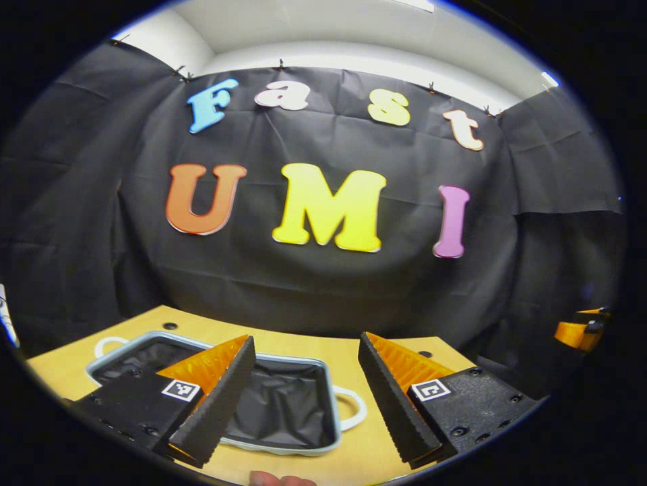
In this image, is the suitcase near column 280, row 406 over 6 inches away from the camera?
Yes.
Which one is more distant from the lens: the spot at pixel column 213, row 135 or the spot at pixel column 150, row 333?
The spot at pixel column 213, row 135.
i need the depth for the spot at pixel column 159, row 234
24.6 inches.
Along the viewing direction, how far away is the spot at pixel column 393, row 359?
4.0 inches.
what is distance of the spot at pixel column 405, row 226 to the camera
25.8 inches.
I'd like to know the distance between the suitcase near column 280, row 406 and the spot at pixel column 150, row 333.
13.7 inches.
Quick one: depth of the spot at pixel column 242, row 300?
25.4 inches.
